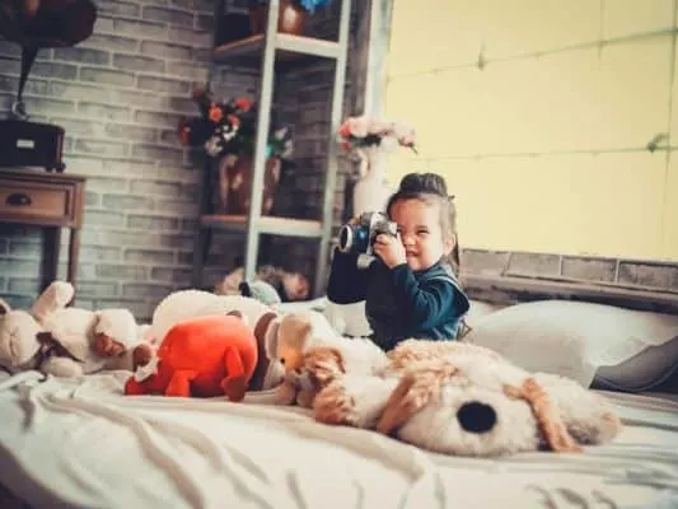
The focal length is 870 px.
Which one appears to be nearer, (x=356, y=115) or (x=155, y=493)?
(x=155, y=493)

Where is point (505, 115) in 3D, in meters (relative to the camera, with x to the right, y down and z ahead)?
(0.55, -0.46, 2.87)

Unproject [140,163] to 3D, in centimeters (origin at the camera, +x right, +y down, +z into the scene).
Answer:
(-82, -38, 363)

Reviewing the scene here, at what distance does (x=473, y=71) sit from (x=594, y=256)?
0.89 metres

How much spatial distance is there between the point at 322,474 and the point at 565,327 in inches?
43.1

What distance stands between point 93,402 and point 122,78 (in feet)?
7.81

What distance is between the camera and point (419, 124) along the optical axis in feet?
10.6

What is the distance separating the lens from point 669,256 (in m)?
2.35

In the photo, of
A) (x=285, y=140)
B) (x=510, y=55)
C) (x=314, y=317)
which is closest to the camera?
(x=314, y=317)

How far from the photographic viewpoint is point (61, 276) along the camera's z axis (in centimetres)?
353

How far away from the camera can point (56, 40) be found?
10.7 feet

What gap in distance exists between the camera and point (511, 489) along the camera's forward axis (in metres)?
1.13

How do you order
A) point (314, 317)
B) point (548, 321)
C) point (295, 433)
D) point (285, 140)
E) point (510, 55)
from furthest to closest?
point (285, 140), point (510, 55), point (548, 321), point (314, 317), point (295, 433)

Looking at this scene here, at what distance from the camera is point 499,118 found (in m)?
2.90

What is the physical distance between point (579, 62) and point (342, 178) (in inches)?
43.3

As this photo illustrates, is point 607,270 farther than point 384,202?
No

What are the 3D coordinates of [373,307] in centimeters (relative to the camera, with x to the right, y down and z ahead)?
(8, 12, 205)

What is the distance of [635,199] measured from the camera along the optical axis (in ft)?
8.02

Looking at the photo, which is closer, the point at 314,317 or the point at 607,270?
the point at 314,317

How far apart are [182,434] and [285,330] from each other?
0.42 m

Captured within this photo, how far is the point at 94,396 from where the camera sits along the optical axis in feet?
5.22

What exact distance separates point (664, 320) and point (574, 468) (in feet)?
3.24

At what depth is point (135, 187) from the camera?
11.9 ft
